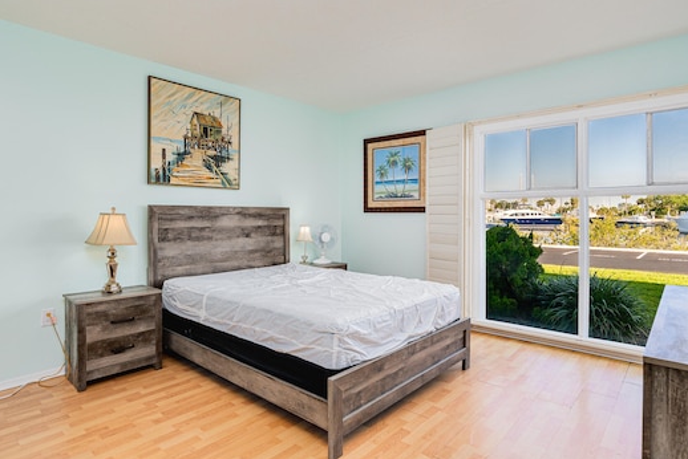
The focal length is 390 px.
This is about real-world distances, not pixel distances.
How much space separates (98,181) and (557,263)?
4.16m

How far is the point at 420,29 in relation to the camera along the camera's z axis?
2.91 m

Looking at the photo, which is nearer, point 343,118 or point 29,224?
point 29,224

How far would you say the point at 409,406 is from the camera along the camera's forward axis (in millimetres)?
2546

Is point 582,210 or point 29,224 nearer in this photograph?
point 29,224

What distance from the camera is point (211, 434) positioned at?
2150 mm

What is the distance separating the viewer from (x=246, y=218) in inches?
160

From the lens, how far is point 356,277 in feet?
11.5

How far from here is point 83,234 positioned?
116 inches

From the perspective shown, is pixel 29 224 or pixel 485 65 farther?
pixel 485 65

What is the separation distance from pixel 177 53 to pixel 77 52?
0.74 m

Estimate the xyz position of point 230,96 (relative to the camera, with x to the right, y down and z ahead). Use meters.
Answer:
(-1.19, -1.39, 3.97)

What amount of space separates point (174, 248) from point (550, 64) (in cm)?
380

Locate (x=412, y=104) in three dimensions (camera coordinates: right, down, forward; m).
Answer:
(0.79, -1.48, 4.63)

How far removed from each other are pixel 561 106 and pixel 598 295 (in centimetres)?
173

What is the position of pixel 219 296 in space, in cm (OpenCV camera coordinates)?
(-88, 47, 272)

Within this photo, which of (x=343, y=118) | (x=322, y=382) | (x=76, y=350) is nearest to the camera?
(x=322, y=382)

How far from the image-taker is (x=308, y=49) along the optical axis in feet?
10.5

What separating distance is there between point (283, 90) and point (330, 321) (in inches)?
120

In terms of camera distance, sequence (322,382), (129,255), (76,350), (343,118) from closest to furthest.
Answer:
(322,382) < (76,350) < (129,255) < (343,118)

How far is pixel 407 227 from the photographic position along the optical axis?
473 centimetres

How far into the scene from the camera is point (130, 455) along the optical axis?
75.9 inches

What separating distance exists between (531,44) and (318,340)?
2.87m
